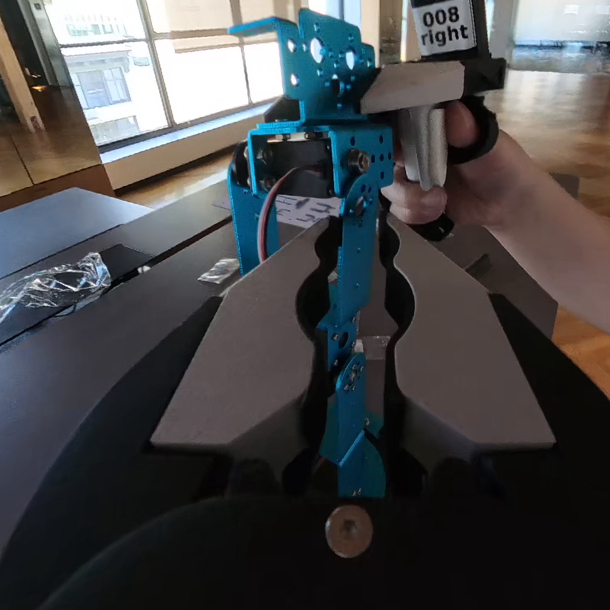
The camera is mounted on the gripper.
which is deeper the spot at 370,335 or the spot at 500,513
The spot at 370,335
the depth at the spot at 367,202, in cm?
14.2 cm
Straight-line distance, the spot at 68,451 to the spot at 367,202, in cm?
11.0 cm
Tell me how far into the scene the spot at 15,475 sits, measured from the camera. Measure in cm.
41.5 cm
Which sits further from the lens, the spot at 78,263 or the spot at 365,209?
The spot at 78,263
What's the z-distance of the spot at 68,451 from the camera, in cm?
7.3 cm
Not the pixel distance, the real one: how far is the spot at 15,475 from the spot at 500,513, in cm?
46.8 cm
